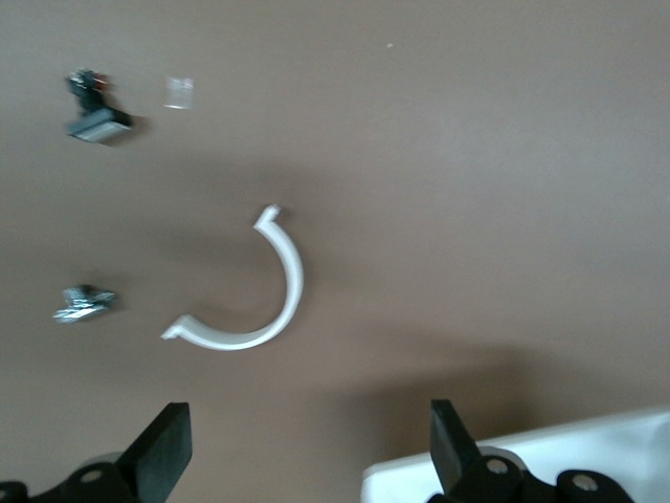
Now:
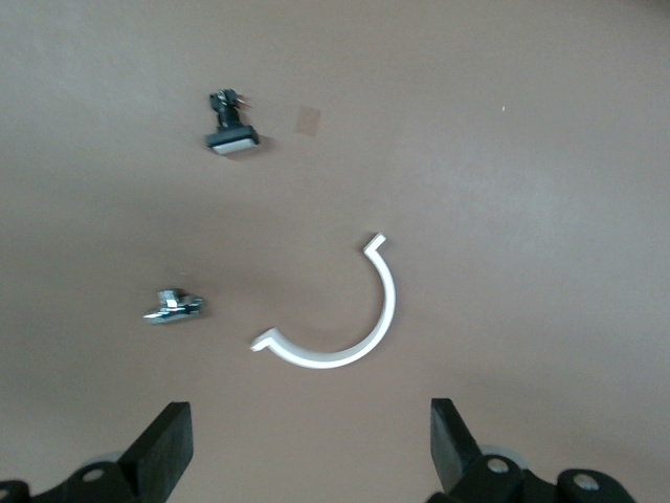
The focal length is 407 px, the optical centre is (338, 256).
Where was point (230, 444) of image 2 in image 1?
hidden
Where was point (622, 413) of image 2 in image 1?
[567, 363]
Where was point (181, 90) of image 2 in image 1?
[38, 77]
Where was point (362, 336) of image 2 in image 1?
[277, 312]
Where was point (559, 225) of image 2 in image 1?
[472, 170]
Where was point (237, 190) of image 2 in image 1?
[119, 177]
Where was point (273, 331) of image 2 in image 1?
[186, 318]
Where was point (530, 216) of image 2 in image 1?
[437, 164]
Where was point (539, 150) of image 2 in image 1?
[437, 87]
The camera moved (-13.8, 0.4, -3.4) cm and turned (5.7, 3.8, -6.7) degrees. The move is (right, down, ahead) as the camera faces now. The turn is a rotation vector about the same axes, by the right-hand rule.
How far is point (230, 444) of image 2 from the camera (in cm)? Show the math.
In image 1: hidden, so can't triangulate
Depth by eye ≈ 50.4 cm
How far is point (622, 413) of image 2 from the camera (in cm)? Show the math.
In image 1: (567, 363)
Lens distortion: small
Corrected for the turn = (567, 363) rotated by (-5.7, -3.8, 6.7) degrees = (524, 428)
Parallax in x = 524 − 622 = -98 px
Pixels from centre = 524 − 338 = 186 px
Depth = (focal length × move right − pixels from centre × move ahead) / parallax = (407 × (-13.8) − 186 × (-3.4)) / (-98) = (-5616.6 − (-632.4)) / (-98) = -4984.2 / (-98) = 50.9 cm
